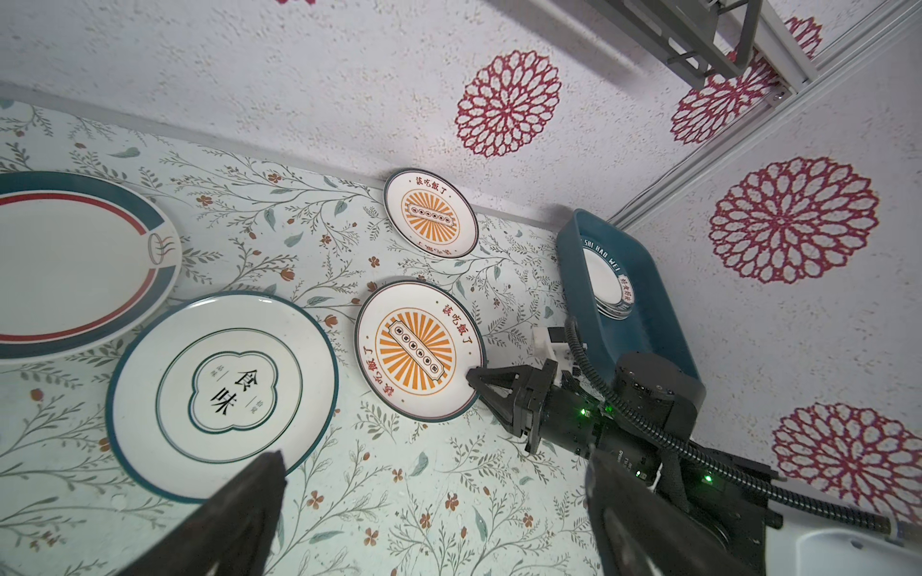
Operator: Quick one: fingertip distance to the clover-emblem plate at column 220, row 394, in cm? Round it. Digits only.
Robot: 29
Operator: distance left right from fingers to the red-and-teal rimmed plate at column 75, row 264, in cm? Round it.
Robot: 32 to the left
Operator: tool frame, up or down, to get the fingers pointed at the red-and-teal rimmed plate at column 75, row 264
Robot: down
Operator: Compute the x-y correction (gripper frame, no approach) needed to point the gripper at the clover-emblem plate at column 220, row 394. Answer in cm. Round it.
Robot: 19 to the left, 13 down
